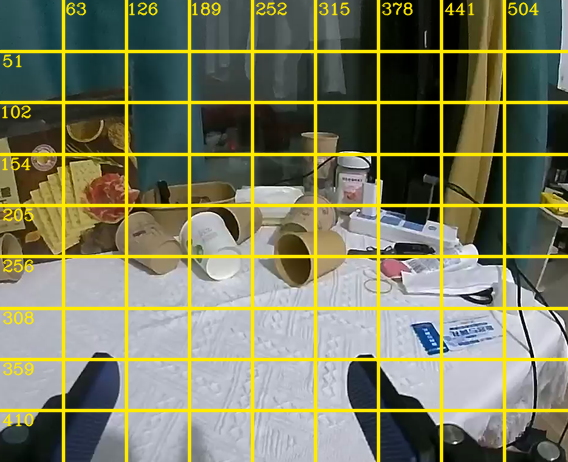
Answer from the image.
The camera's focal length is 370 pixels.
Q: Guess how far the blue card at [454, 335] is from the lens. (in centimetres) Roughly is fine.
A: 40
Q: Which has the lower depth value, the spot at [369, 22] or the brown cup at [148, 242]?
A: brown cup at [148, 242]
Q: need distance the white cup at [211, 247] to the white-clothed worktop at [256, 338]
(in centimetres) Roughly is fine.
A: 15
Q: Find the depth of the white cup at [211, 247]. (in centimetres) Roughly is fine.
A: 49
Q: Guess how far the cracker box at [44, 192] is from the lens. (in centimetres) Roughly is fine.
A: 49
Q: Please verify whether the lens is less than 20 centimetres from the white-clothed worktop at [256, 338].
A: no
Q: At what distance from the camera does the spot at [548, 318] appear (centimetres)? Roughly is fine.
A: 43
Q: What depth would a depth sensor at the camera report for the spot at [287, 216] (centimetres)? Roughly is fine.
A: 60
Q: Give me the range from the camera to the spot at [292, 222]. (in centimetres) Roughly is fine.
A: 57
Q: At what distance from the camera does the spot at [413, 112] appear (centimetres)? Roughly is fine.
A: 116
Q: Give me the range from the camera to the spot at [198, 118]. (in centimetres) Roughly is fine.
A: 66
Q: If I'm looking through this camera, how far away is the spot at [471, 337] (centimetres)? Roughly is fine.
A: 40
